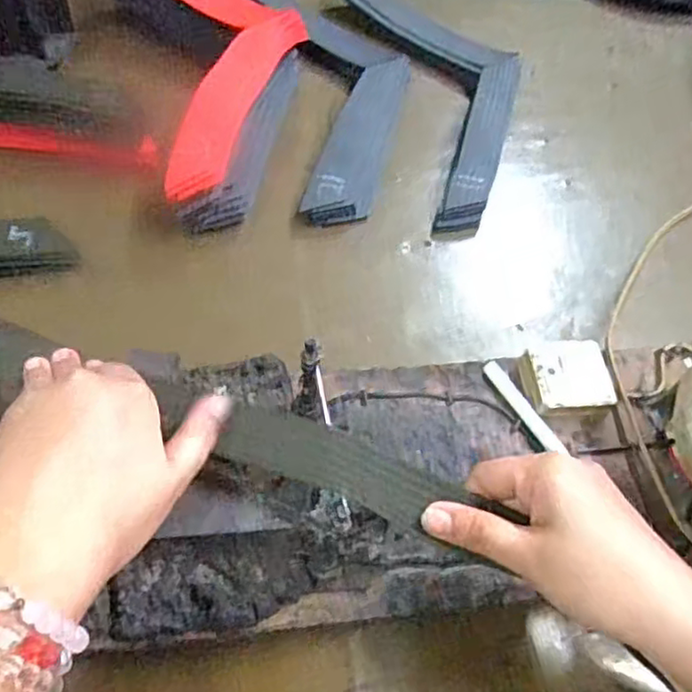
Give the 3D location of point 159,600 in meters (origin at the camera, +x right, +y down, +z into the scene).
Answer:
(-0.091, 0.125, 0.337)

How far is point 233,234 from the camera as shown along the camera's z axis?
53.1cm

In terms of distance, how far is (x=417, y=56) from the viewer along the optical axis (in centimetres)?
64.8

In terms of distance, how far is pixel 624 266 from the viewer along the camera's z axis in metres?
0.53

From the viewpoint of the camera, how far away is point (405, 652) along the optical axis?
0.37m

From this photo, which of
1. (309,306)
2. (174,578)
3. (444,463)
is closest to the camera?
(174,578)

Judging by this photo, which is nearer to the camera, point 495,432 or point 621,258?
point 495,432

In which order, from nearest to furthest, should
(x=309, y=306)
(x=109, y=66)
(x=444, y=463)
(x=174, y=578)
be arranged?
(x=174, y=578) → (x=444, y=463) → (x=309, y=306) → (x=109, y=66)

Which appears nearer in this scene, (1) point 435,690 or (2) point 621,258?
(1) point 435,690

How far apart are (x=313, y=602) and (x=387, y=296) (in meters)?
0.24

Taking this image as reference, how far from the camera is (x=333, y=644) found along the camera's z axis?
0.36m

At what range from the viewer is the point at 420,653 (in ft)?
1.21

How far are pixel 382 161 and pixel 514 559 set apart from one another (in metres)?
0.36

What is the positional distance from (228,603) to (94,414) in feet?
0.41

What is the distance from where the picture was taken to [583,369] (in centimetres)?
41.9

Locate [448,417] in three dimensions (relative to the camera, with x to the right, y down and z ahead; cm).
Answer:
(6.2, 4.3, 41.7)

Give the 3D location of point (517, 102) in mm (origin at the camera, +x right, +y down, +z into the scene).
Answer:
(162, -230, 646)

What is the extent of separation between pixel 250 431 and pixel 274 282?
0.16m

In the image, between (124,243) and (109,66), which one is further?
(109,66)

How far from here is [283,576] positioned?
0.35 meters

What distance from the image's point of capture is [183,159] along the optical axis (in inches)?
19.25

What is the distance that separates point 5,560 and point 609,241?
481 mm

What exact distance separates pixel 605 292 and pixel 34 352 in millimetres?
388
